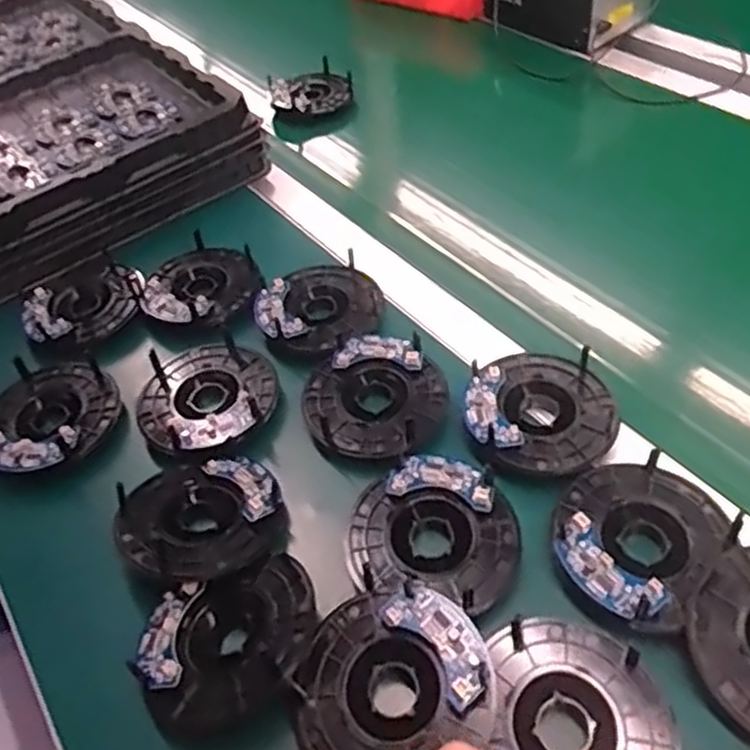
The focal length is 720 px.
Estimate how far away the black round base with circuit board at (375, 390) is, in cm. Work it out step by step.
Endpoints: (301, 397), (449, 397)
Real size ~ 10.5 cm
Size in pixels = 449 - 301 = 148 px
Depth = focal length * real size / size in pixels = 720 * 10.5 / 148 = 51.1 cm
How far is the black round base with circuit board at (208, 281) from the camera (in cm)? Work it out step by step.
Endpoints: (160, 325), (246, 245)
Real size ~ 10.1 cm
Size in pixels = sqrt((246 - 160)**2 + (325 - 245)**2) = 117 px
Depth = focal length * real size / size in pixels = 720 * 10.1 / 117 = 62.2 cm
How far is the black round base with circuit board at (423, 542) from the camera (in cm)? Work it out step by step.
Endpoints: (345, 542), (522, 542)
Real size ~ 10.7 cm
Size in pixels = 522 - 345 = 177 px
Depth = focal length * real size / size in pixels = 720 * 10.7 / 177 = 43.5 cm
